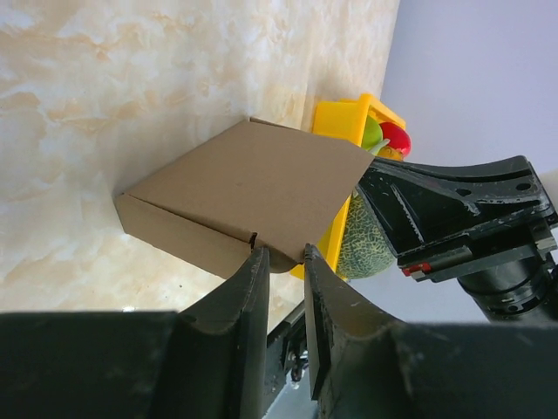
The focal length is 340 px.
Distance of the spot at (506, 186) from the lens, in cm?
About 21.5 centimetres
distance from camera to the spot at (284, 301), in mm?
About 464 millimetres
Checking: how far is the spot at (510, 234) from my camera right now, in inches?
About 8.4 inches
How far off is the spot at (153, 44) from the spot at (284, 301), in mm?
About 363 millimetres
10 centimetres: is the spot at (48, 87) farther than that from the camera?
Yes
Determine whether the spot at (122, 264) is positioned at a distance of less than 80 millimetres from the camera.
No
